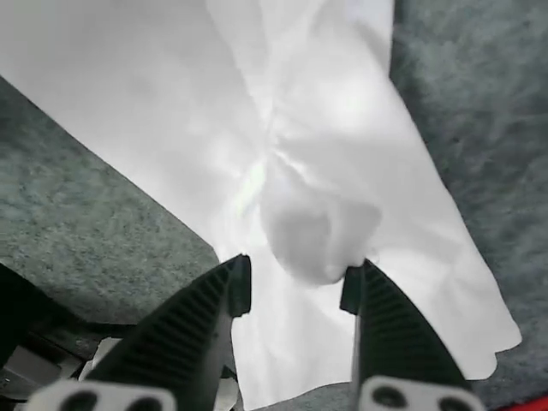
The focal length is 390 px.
nearest to cam (point 70,218|point 469,187) = Point 469,187
point-to-point distance point 14,164–point 400,56 = 7 inches
point 98,348/point 14,164 closer to camera = Point 14,164
Euclidean point 121,291–point 463,117 = 8 inches
